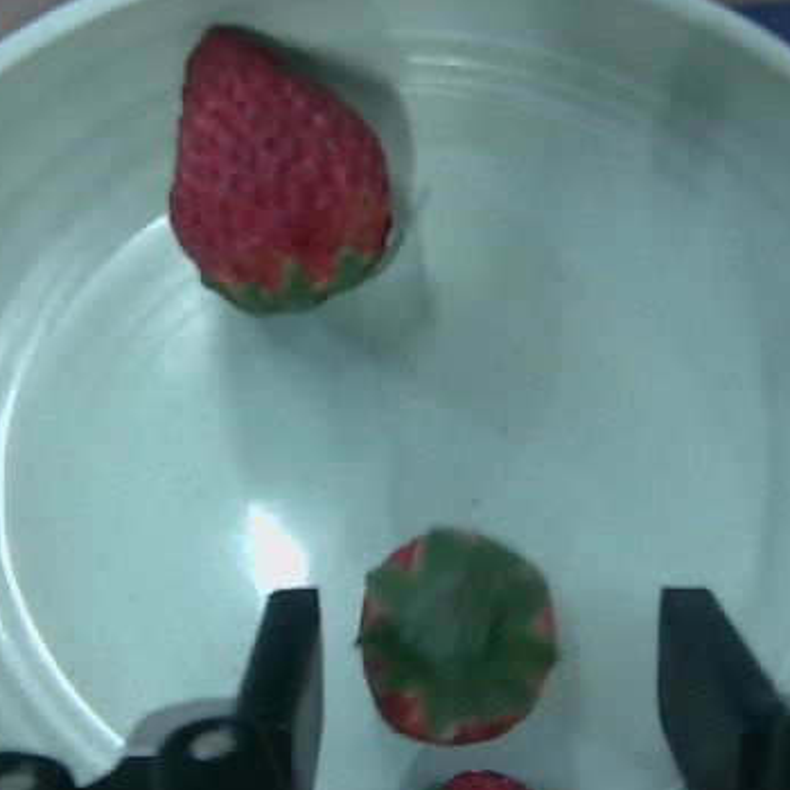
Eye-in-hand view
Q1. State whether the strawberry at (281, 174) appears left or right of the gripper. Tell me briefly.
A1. Should be left.

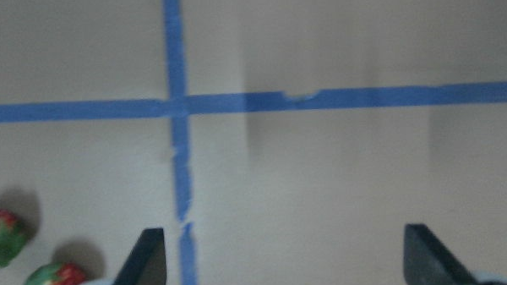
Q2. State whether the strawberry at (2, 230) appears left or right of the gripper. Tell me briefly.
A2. Should be left.

